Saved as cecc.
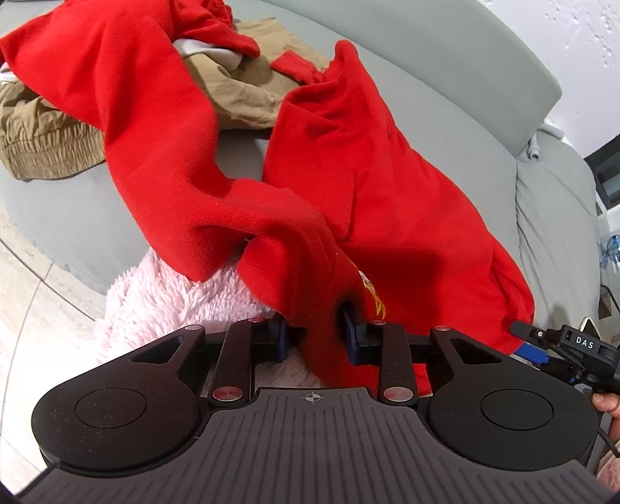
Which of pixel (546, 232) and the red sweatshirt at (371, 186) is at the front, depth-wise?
The red sweatshirt at (371, 186), I think.

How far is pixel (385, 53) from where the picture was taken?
I'd say 53.8 cm.

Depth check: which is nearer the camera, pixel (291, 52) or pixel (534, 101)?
That would be pixel (291, 52).

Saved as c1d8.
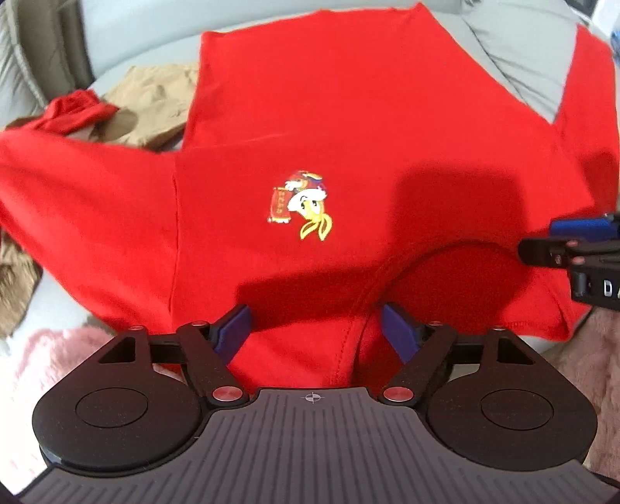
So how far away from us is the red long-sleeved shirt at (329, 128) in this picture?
Roughly 24.2 cm from the viewpoint.

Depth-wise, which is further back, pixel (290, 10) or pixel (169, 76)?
pixel (290, 10)

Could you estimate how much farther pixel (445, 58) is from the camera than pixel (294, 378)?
Around 15.2 cm deeper.

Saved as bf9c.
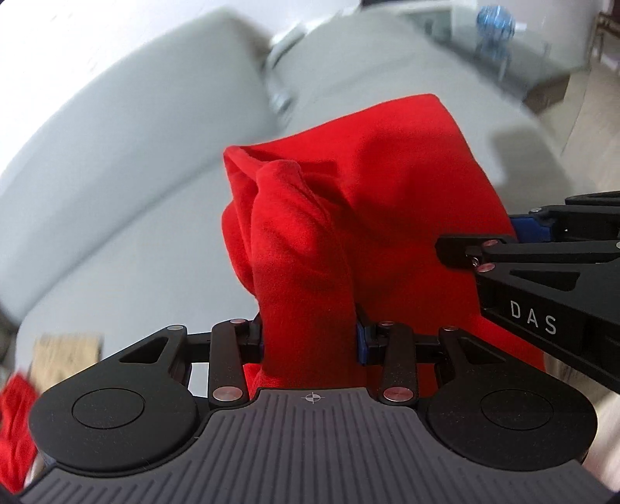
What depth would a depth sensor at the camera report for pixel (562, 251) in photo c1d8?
11.6 cm or so.

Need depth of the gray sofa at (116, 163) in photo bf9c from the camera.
I'd say 42.1 cm.

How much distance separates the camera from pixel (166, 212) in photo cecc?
12.2 cm from the camera.

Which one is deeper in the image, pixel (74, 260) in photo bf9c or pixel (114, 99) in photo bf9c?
Looks like pixel (74, 260) in photo bf9c.

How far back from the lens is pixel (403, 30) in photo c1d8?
Approximately 34.1 cm.

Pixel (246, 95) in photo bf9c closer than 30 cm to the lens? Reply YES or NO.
NO

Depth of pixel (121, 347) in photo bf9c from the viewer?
33.0 cm, roughly.

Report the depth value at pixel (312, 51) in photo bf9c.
Depth: 43.5 cm.

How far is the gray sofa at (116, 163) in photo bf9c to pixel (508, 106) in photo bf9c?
63.8 cm

